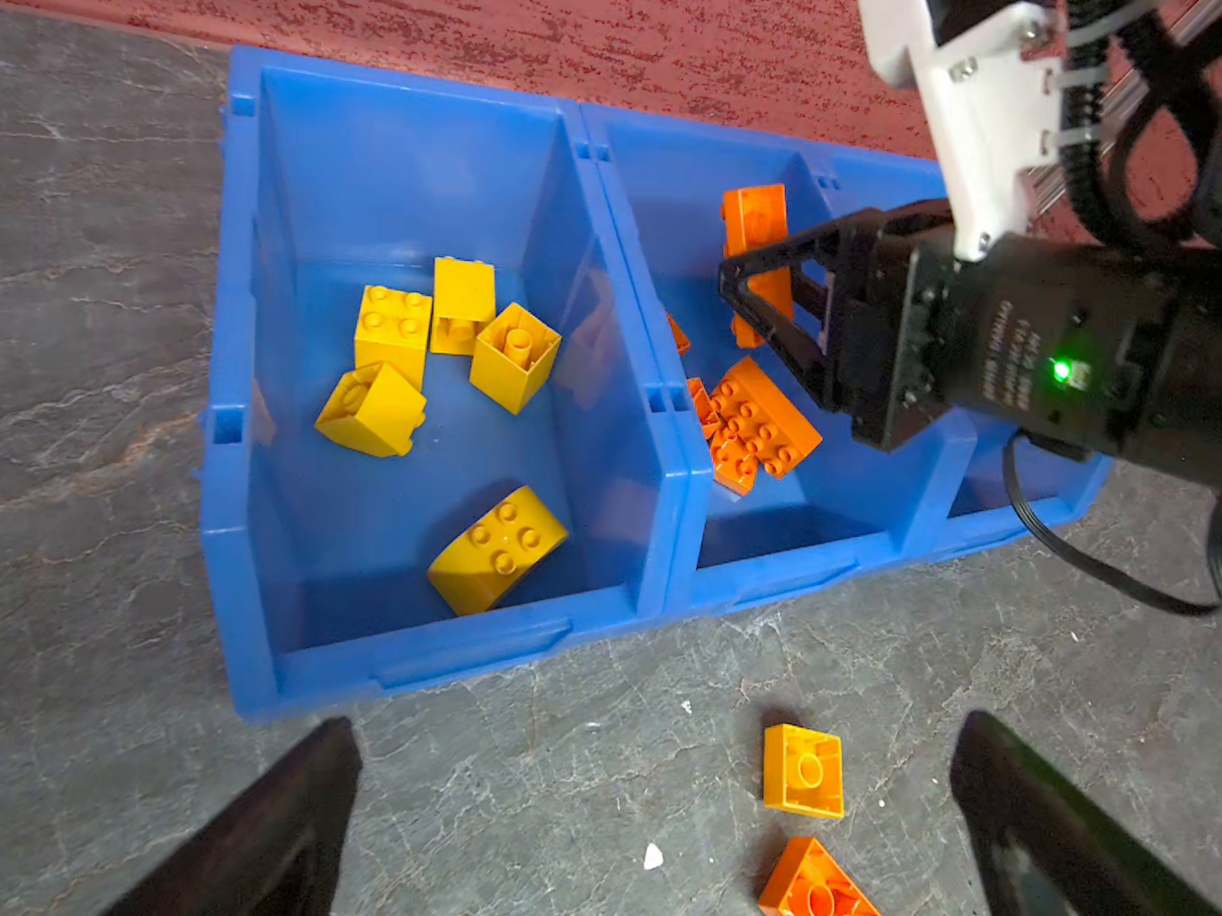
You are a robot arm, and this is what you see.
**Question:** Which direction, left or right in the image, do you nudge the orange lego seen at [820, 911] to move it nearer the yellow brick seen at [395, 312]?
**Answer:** Left

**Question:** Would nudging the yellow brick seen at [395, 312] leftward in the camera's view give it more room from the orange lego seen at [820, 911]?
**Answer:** Yes

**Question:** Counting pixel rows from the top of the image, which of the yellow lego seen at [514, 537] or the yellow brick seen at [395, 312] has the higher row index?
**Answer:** The yellow lego

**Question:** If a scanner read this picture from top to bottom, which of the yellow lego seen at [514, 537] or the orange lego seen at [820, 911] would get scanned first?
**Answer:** The yellow lego

